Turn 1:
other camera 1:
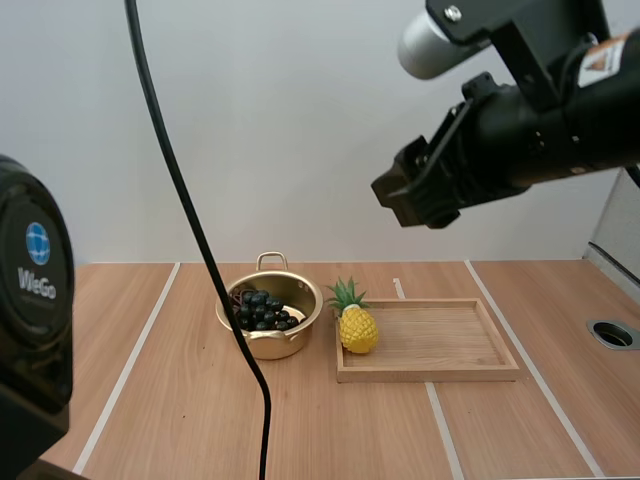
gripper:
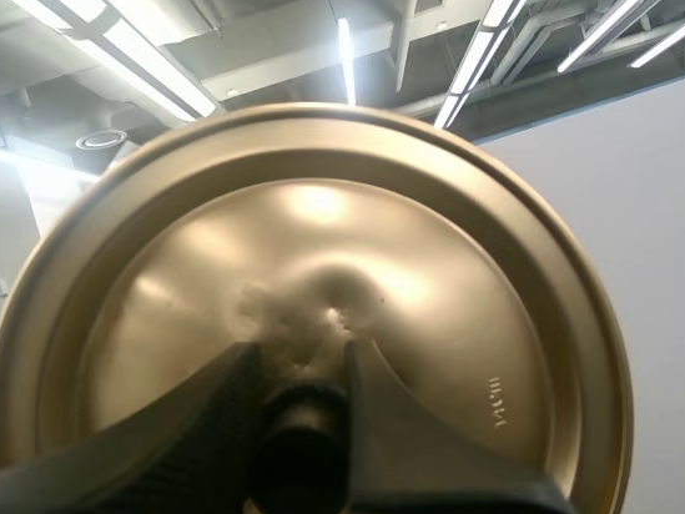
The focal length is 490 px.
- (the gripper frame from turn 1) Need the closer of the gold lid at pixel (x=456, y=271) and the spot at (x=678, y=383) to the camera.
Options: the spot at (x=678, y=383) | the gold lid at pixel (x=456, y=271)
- the gold lid at pixel (x=456, y=271)
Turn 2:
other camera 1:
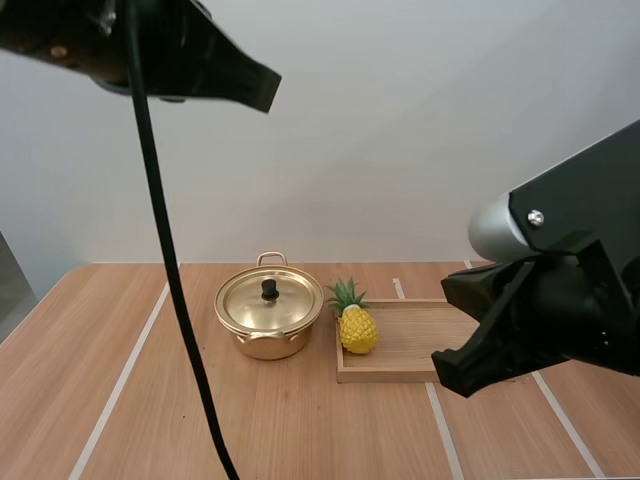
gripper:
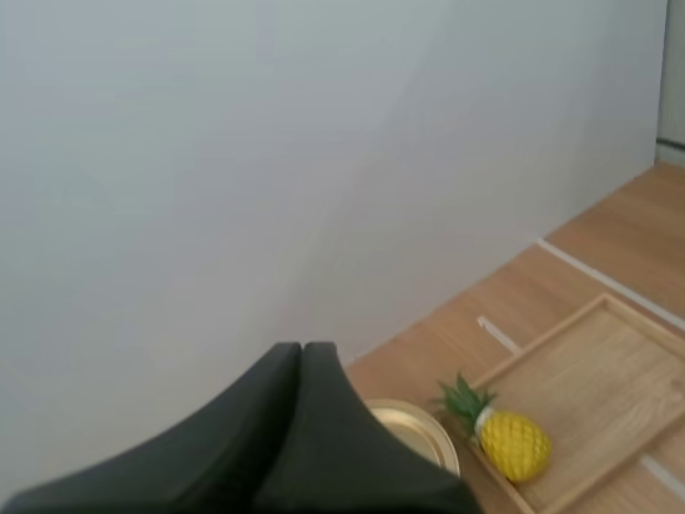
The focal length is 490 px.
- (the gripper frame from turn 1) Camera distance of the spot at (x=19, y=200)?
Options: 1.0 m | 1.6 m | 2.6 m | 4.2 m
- 2.6 m
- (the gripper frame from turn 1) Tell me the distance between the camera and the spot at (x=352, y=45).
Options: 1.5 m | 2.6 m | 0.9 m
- 2.6 m
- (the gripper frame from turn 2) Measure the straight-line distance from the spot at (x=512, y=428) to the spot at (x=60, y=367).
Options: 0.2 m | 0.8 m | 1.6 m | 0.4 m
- 0.4 m
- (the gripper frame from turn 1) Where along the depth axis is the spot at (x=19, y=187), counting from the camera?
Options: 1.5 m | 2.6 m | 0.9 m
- 2.6 m
